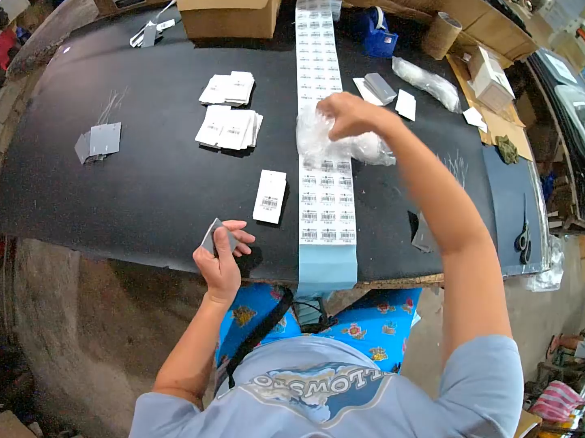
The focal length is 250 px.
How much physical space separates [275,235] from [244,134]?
18.4 centimetres

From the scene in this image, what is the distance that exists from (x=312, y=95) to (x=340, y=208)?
244 mm

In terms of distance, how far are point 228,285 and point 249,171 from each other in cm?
19.8

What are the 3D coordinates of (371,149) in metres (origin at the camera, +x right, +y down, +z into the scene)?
(0.142, -0.123, 0.416)

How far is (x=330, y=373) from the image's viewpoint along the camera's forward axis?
0.946 feet

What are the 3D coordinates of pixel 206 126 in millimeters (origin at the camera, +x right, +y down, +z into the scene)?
(-155, -169, 413)

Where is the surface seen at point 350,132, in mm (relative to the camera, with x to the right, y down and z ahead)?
(84, -123, 333)

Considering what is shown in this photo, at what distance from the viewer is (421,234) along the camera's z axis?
41.6cm

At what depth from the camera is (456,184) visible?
9.96 inches

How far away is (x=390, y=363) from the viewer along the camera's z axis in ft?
1.39

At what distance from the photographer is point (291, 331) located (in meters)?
0.45

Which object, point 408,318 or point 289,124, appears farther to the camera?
point 408,318

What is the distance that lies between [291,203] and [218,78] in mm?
302

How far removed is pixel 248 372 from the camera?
0.34 metres

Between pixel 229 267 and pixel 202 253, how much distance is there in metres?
0.04

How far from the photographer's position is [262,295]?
46.3cm

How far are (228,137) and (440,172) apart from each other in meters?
0.34

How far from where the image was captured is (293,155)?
430 mm

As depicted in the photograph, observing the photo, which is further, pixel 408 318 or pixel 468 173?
pixel 408 318

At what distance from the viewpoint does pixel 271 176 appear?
40.1cm

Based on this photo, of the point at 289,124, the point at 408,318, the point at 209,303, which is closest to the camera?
the point at 209,303

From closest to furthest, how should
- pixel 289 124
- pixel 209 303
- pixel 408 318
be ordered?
1. pixel 209 303
2. pixel 289 124
3. pixel 408 318
